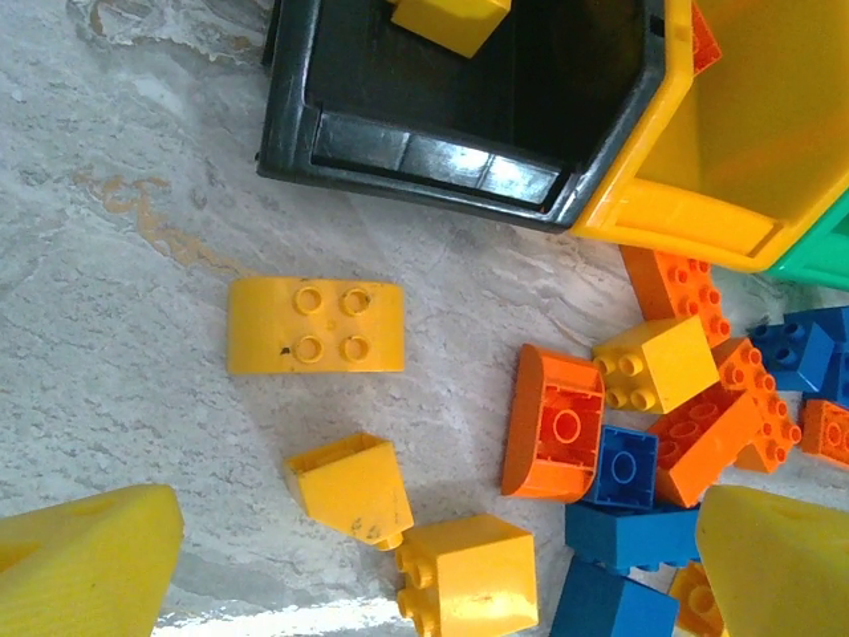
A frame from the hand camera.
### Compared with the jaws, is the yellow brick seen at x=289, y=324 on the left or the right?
Left.

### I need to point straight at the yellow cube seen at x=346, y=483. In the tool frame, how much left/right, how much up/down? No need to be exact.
Left: 28 millimetres and down: 43 millimetres.

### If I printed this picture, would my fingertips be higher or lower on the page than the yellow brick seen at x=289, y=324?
Lower.

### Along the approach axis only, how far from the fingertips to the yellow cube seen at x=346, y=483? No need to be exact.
54 millimetres.

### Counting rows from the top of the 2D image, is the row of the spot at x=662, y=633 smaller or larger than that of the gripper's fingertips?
Larger.

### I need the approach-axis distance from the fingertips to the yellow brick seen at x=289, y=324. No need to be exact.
84 millimetres.

